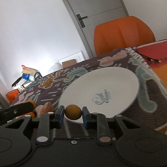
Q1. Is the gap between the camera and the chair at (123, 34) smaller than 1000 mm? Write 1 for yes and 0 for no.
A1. 1

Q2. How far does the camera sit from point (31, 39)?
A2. 1674 mm

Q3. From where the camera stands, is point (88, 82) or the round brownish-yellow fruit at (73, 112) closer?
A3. the round brownish-yellow fruit at (73, 112)

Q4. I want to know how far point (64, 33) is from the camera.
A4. 1612 mm

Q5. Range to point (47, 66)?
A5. 1939 mm

